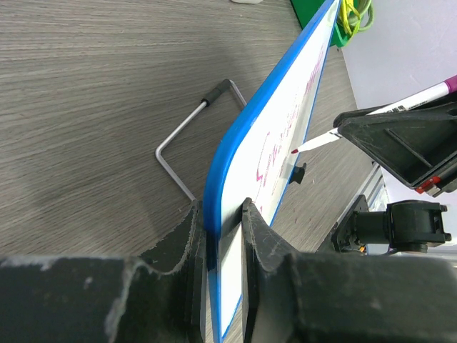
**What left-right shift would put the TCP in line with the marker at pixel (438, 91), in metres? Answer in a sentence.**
The off-center distance of the marker at pixel (438, 91) from the gripper centerline is 0.168 m to the right.

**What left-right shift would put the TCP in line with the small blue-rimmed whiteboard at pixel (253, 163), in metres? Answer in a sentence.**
The off-center distance of the small blue-rimmed whiteboard at pixel (253, 163) from the gripper centerline is 0.015 m to the right.

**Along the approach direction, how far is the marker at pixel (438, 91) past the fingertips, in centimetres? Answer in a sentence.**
Only counting the approach direction, the marker at pixel (438, 91) is forward of the fingertip plane by 10.5 cm.

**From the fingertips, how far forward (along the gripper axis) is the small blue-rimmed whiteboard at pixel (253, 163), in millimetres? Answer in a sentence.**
The approach depth from the fingertips to the small blue-rimmed whiteboard at pixel (253, 163) is about 10 mm.

